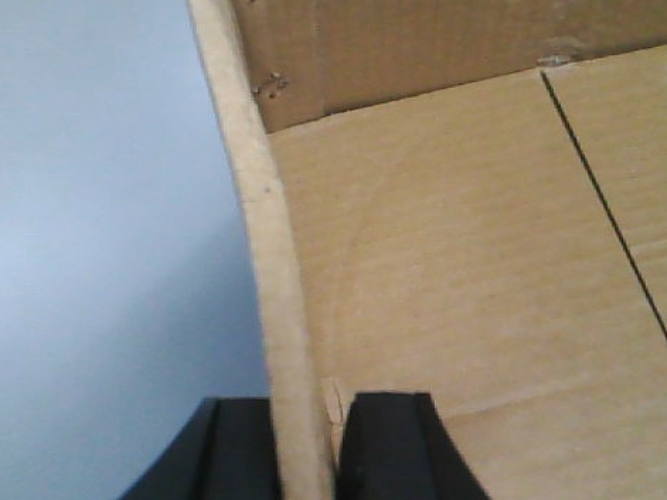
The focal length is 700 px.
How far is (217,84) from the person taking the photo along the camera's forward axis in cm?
11.0

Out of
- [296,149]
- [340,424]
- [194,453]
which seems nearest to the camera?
[194,453]

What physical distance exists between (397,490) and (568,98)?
29.5cm

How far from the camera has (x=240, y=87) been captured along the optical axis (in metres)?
0.111

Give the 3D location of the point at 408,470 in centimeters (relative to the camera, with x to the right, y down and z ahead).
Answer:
(0.9, 2.7, 8.6)

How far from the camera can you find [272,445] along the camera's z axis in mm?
93

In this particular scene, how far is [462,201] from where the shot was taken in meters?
0.317

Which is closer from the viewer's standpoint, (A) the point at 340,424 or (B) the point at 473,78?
(A) the point at 340,424

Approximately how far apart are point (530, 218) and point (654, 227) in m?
0.053

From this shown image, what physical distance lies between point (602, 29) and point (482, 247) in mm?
117

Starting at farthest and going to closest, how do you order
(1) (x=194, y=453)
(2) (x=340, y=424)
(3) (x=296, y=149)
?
(3) (x=296, y=149) > (2) (x=340, y=424) > (1) (x=194, y=453)

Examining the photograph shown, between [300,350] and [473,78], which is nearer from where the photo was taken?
[300,350]

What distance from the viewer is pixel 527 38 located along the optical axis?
32.0 cm

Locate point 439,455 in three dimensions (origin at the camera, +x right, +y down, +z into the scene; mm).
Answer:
(13, 26, 90)

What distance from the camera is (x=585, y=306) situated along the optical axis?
0.298m

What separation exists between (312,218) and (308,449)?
0.228 meters

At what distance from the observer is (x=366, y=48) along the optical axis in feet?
0.977

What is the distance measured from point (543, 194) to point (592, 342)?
0.069 m

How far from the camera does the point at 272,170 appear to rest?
0.104 m

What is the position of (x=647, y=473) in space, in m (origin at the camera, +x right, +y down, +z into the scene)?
(0.117, 0.084, 0.271)

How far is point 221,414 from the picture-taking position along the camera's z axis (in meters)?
0.100

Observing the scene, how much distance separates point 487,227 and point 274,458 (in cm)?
23.7

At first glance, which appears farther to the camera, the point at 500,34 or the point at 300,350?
the point at 500,34
